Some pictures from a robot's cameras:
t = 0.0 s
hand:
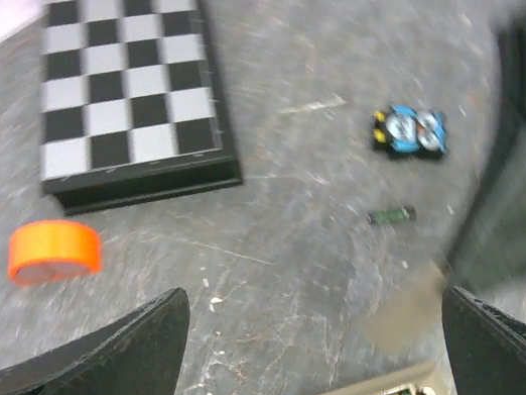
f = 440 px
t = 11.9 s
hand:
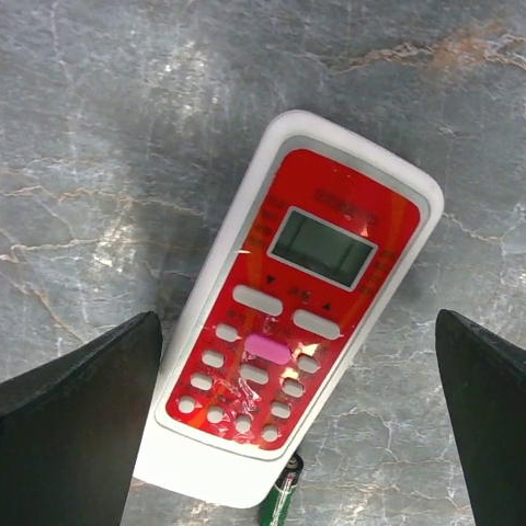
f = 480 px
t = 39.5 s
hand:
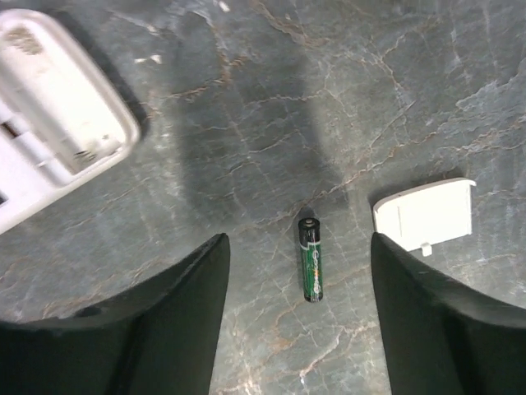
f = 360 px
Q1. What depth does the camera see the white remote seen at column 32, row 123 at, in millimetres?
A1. 120 mm

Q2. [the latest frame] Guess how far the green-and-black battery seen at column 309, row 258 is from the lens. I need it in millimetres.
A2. 169 mm

